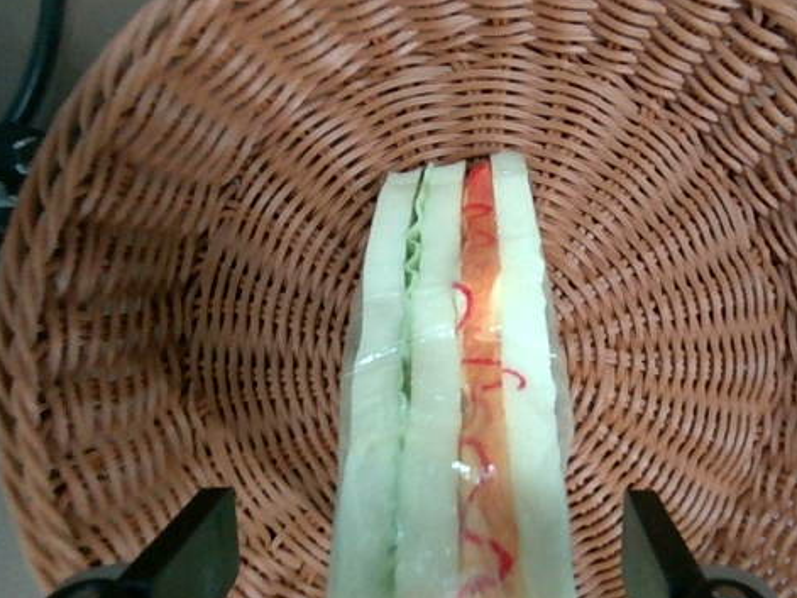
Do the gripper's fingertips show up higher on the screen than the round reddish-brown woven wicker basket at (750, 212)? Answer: No.
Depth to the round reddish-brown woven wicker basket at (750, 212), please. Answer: The round reddish-brown woven wicker basket at (750, 212) is at a depth of 24.0 cm.
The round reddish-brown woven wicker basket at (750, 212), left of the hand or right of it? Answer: To center on the round reddish-brown woven wicker basket at (750, 212), the arm must translate right.
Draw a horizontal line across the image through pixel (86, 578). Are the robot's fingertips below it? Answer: No.
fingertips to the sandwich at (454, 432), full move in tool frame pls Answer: Reaching the sandwich at (454, 432) means the fingers travel 0.5 cm right, 2.2 cm up and 1.1 cm back.
